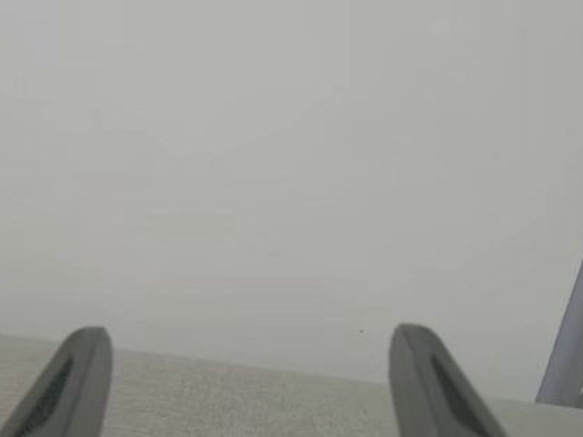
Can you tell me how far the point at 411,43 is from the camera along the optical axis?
527 millimetres

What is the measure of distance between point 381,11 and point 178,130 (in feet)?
0.587

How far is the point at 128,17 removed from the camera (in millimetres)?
511

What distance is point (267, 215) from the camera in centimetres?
57.7

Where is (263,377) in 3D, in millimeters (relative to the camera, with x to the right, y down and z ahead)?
(-18, 101, 434)

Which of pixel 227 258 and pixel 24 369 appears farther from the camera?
pixel 227 258

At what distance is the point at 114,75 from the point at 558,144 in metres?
0.351

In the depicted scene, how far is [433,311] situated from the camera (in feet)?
1.994

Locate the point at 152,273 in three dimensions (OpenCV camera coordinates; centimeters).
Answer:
(-12.2, 4.9, 59.5)

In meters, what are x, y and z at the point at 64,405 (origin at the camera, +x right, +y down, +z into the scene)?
(-0.030, 0.025, 0.088)

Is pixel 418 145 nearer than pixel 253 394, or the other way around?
pixel 253 394

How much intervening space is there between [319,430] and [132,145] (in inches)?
11.08

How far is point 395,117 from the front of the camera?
548 millimetres

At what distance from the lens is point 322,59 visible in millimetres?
529

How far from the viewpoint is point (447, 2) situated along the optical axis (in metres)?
0.517

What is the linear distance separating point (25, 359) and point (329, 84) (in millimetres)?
297

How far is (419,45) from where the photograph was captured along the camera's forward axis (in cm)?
52.8

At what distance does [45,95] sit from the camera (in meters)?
0.533

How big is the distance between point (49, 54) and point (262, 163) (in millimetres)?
187

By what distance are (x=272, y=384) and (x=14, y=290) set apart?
0.965 feet
